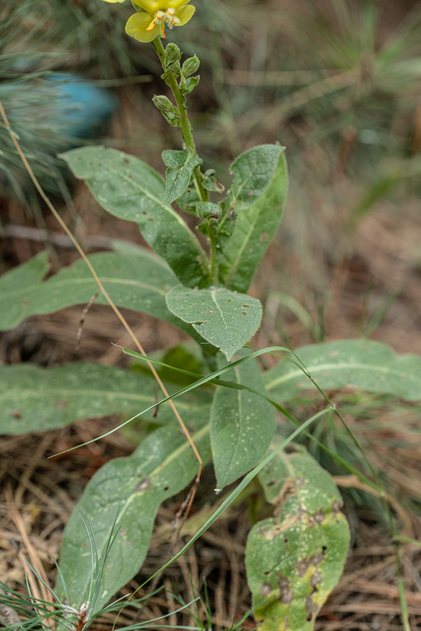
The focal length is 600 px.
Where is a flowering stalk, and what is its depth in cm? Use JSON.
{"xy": [190, 149], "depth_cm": 35.0}
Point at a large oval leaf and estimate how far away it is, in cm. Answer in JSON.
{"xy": [132, 506], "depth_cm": 38.3}
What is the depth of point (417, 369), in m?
0.443
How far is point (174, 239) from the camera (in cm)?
40.1
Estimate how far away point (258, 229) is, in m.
0.421
